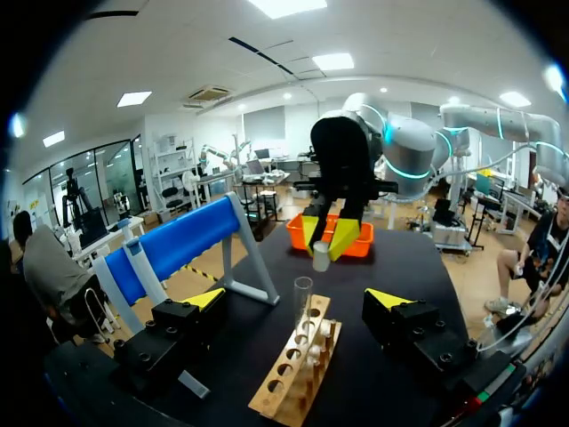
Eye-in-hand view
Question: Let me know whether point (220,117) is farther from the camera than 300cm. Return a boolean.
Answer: True

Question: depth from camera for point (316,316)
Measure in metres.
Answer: The camera is 0.314m from point (316,316).

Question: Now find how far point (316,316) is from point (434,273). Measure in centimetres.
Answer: It comes to 42.4cm.

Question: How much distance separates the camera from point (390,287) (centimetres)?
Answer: About 44.4cm from the camera.

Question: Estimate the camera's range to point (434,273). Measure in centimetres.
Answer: 45.6cm from the camera.

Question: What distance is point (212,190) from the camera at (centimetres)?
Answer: It's about 506.5cm away.

